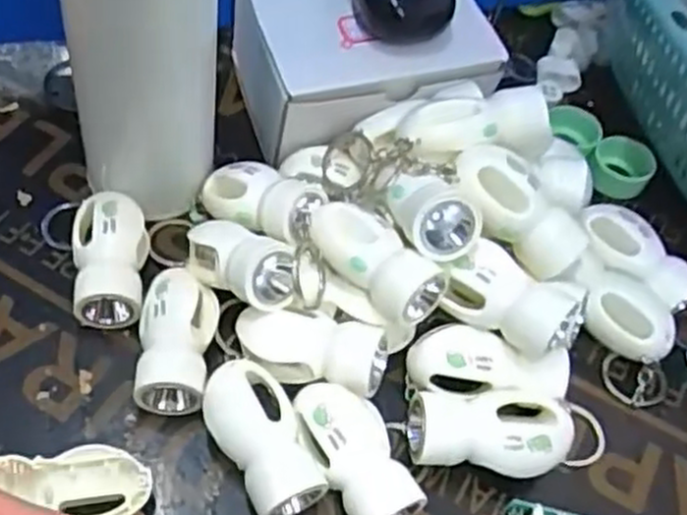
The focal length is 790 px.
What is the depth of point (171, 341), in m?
0.333
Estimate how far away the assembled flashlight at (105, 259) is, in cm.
36.2
